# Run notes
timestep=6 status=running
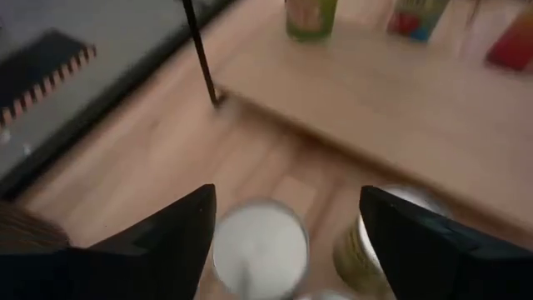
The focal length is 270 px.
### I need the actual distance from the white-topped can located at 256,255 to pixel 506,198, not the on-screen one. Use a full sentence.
The distance separating the white-topped can located at 256,255 and pixel 506,198 is roughly 0.253 metres.

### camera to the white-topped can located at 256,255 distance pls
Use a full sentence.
Judging by eye, the white-topped can located at 256,255 is 0.174 metres from the camera.

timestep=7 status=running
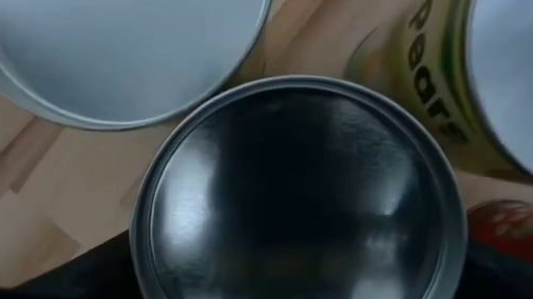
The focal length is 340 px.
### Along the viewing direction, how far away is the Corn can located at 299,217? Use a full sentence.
In this image, the depth of the Corn can located at 299,217 is roughly 0.071 metres.

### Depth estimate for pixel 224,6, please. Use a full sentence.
Measured from the camera, pixel 224,6 is 0.072 metres away.

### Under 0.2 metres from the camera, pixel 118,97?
yes

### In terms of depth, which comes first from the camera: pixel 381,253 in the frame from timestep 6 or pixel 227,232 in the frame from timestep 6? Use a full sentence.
From the camera's viewpoint, the closer of pixel 381,253 in the frame from timestep 6 and pixel 227,232 in the frame from timestep 6 is pixel 381,253 in the frame from timestep 6.

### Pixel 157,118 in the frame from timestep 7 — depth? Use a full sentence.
Relative to the camera, pixel 157,118 in the frame from timestep 7 sits at a depth of 0.070 metres.

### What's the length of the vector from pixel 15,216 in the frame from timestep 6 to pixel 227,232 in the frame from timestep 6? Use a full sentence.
The Euclidean distance from pixel 15,216 in the frame from timestep 6 to pixel 227,232 in the frame from timestep 6 measures 0.193 metres.

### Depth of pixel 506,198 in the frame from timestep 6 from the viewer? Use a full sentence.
Measured from the camera, pixel 506,198 in the frame from timestep 6 is 0.257 metres away.

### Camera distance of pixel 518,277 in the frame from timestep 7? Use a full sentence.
The distance from the camera to pixel 518,277 in the frame from timestep 7 is 0.064 metres.

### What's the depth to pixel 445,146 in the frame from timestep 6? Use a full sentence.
From the lens, pixel 445,146 in the frame from timestep 6 is about 0.287 metres away.

